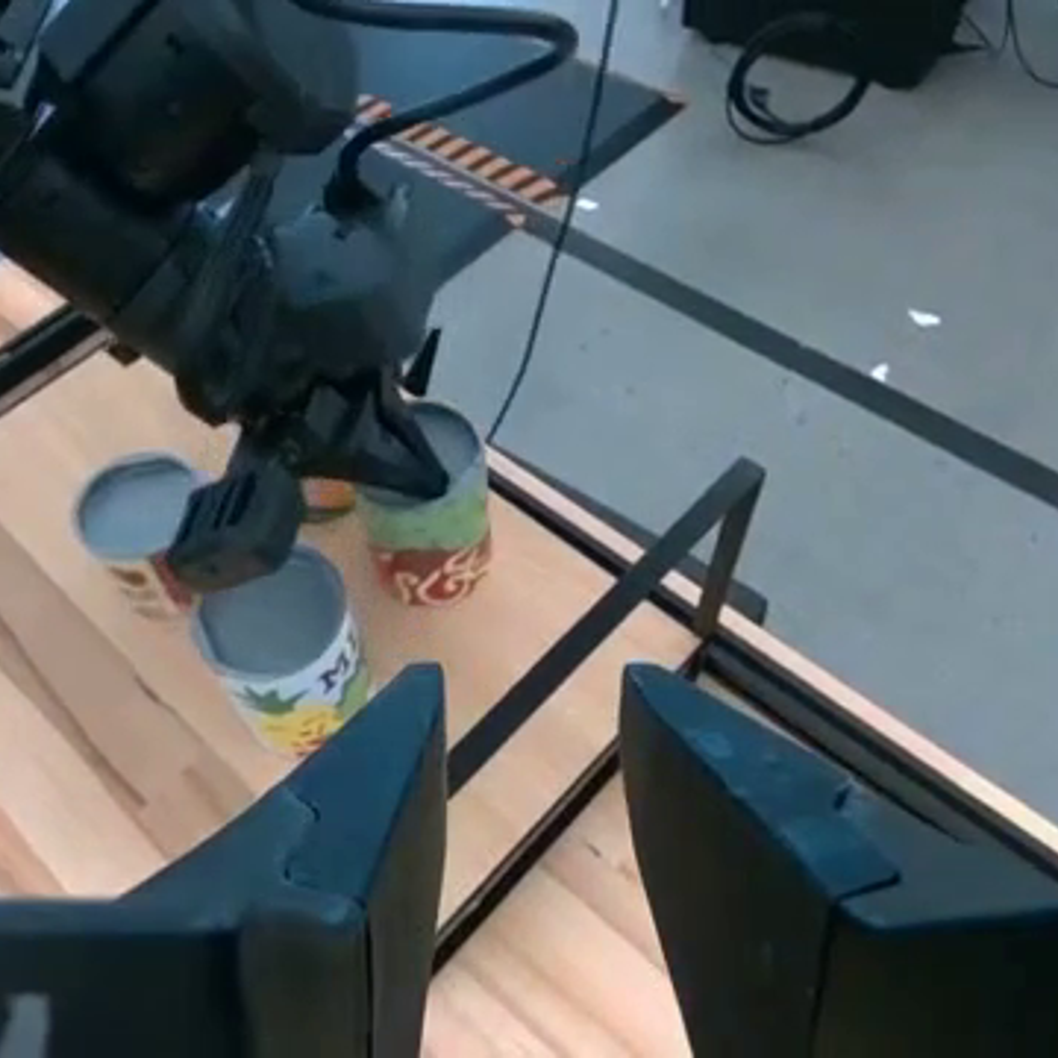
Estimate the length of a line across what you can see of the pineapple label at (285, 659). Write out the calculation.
Physical size ≈ 5.8 cm
Edge pixels: (223, 693), (353, 624)
Apparent size = √((353 - 223)² + (693 - 624)²) = 147 px
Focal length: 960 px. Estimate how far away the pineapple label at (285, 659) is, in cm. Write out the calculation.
Distance from the camera = focal length × physical size / apparent size = 960 × 5.8 / 147 = 37.9 cm
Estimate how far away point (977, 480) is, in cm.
159.0
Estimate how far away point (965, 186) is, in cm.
201.7
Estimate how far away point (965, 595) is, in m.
1.469
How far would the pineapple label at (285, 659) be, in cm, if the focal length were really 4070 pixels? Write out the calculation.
Distance from the camera = focal length × physical size / apparent size = 4070 × 5.8 / 147 = 160.6 cm
